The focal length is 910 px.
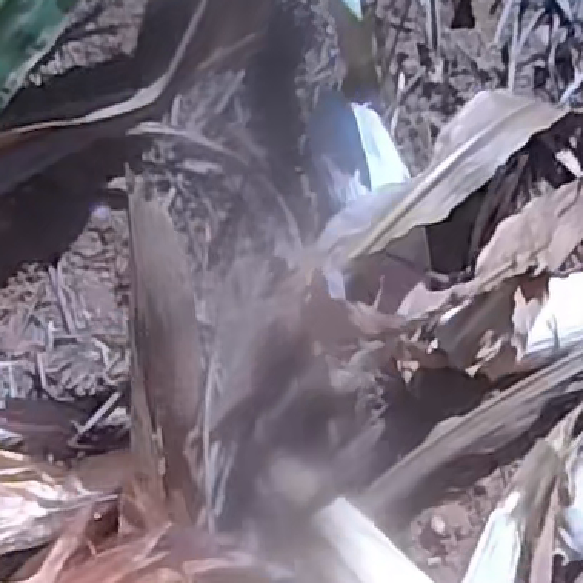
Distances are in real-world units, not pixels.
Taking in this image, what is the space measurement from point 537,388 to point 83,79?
383 millimetres

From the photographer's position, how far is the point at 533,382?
54.1 centimetres

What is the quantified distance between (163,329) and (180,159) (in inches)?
9.09

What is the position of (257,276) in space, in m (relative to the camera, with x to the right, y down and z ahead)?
(-0.023, -0.010, 0.625)

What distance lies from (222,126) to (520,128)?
0.203 metres

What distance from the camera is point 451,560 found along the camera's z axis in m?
0.574

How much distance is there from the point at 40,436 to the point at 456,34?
1.338 ft

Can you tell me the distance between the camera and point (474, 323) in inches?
22.92

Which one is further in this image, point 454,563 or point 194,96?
point 194,96

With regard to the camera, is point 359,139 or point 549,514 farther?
point 359,139

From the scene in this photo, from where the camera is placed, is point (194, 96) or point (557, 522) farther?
point (194, 96)

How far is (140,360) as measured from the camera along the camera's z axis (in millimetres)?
434

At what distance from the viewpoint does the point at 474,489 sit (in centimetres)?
58.6

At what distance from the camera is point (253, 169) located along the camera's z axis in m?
0.644

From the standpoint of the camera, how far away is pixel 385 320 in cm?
37.4

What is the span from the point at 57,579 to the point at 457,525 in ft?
0.860

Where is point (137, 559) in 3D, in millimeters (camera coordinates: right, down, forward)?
(-70, 122, 412)

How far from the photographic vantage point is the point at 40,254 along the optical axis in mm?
631

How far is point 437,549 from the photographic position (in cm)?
57.4

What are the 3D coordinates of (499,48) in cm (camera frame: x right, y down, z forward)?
(15.1, -17.5, 67.5)

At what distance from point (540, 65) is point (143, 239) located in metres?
0.384
